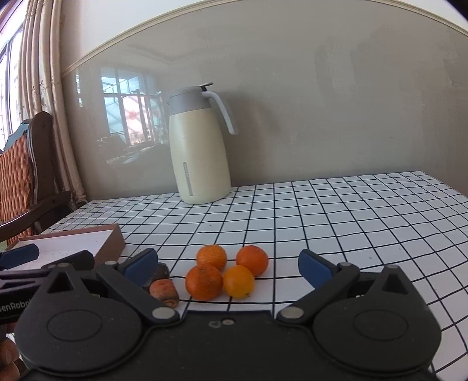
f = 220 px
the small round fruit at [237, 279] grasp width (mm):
32
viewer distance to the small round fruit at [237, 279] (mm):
215
